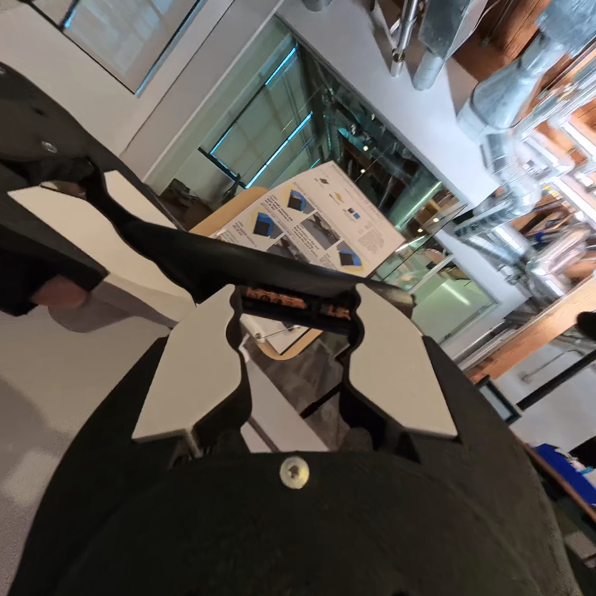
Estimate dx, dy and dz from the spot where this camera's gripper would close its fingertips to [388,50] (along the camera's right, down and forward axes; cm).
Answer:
(89.3, -243.3, 231.8)

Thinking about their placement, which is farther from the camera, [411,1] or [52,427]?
[411,1]

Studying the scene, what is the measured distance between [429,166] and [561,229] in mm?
1568

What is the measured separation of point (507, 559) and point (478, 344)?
16.892 feet

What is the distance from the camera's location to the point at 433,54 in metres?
2.06

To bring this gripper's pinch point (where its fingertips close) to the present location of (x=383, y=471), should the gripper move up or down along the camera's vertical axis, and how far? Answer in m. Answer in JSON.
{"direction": "down", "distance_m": 0.041}

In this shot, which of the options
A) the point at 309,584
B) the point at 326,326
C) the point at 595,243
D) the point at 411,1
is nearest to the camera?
the point at 309,584

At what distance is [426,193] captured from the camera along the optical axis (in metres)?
3.91

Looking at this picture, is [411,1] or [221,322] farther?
[411,1]

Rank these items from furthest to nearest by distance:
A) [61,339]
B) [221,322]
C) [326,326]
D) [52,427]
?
[61,339]
[52,427]
[326,326]
[221,322]

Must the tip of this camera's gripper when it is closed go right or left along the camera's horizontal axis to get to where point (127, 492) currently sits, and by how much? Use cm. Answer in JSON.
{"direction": "left", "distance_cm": 3.3}

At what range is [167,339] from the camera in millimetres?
90

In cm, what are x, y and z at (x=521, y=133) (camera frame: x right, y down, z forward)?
(177.6, -130.9, 198.8)

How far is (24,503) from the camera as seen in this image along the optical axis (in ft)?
0.73

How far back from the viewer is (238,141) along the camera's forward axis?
4300mm

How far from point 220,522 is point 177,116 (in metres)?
3.73

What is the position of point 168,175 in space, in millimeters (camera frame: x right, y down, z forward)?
(-1696, -1603, 3281)

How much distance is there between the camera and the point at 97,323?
5.18 inches

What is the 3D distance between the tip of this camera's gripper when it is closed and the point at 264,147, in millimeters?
5623

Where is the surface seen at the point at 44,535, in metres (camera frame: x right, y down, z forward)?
(-0.046, 0.043, 0.045)

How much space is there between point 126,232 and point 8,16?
10.342 ft

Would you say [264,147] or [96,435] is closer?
[96,435]

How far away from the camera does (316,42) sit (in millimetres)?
2585

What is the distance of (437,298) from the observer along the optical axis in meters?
4.09

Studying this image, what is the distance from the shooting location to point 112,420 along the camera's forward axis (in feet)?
0.21

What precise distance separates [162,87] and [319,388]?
3.75 meters

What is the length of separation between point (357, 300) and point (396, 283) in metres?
4.80
